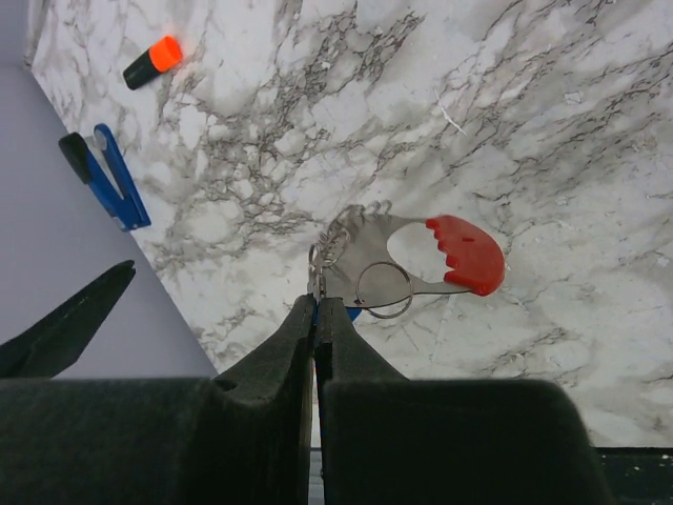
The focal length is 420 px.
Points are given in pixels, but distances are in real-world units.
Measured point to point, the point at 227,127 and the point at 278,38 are 11.6 cm apart.
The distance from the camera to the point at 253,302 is 54.3 cm.
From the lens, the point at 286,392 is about 7.0 cm away.
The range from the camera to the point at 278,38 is 36.3 cm.
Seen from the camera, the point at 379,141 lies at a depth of 34.9 cm.
